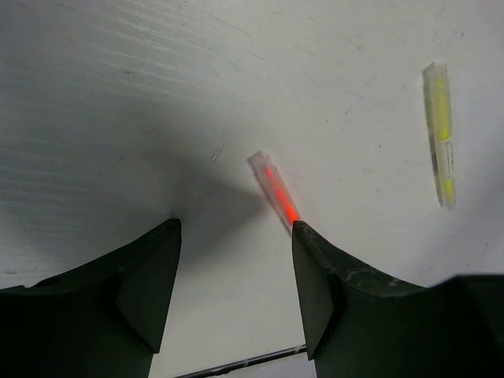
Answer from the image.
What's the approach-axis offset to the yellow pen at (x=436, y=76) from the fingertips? 7.2 cm.
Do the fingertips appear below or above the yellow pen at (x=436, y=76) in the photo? Below.
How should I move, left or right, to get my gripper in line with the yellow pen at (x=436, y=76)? Right.
